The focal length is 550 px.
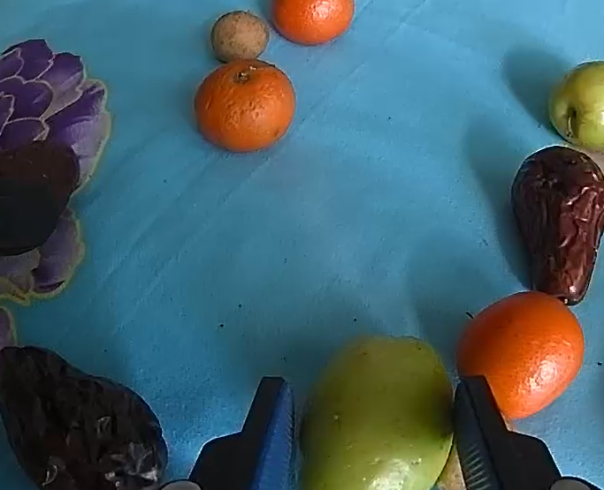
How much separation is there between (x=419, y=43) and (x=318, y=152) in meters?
0.092

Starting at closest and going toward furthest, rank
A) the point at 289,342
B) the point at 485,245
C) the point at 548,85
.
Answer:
the point at 289,342 < the point at 485,245 < the point at 548,85

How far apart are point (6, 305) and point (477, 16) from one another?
0.257 meters

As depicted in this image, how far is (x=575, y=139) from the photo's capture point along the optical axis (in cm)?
20.3

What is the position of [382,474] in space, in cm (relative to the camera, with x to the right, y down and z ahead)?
(1.6, 5.0, 10.9)

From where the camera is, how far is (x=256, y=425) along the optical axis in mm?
102

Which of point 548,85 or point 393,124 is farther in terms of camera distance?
point 548,85

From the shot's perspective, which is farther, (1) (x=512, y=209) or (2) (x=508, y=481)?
(1) (x=512, y=209)

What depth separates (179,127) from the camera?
202 mm

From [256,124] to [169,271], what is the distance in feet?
0.192

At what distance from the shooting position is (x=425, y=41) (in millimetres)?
245

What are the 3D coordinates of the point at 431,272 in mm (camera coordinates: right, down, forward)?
(41, 9, 168)

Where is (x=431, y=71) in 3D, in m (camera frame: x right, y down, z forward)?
(0.057, -0.079, 0.231)

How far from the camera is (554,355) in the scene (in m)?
0.125

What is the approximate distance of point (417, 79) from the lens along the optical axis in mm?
228

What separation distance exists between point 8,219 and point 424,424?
11.7cm

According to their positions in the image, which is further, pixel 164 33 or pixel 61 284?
pixel 164 33

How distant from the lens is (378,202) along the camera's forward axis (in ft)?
0.604

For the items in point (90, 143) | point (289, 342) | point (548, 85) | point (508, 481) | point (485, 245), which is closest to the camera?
point (508, 481)

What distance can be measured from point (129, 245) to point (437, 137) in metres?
0.122

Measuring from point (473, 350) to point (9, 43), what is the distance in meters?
0.257

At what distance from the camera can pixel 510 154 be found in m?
0.204

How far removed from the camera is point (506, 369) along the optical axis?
0.126 meters
